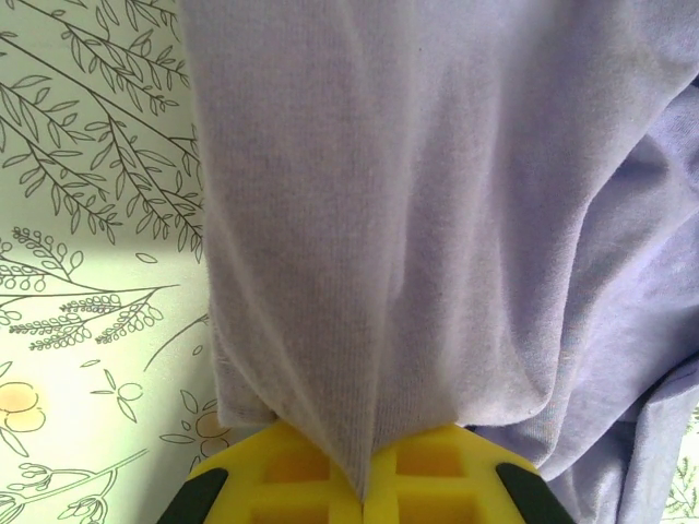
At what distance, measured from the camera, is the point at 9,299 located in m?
0.112

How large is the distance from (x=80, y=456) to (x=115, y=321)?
4.8 centimetres

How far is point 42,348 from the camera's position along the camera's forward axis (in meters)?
0.119

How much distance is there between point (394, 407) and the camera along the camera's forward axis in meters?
0.079

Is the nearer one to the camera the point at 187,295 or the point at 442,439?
the point at 442,439

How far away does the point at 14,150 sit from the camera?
0.338ft

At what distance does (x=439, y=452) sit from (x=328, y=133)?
56 mm

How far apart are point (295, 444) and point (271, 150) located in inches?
1.93

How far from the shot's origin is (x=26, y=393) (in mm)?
121

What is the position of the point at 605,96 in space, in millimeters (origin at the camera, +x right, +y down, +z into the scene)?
(72, -47, 120)

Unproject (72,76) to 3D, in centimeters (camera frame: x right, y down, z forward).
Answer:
(-6.9, -4.5, 10.3)

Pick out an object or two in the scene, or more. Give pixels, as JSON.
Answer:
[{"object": "purple shirt", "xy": [437, 218]}]

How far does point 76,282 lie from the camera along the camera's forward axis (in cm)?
11.7

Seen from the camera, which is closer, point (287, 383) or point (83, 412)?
point (287, 383)

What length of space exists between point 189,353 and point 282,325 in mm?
77

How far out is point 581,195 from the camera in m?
0.118

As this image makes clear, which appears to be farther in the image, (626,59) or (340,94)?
(626,59)

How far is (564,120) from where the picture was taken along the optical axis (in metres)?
0.121
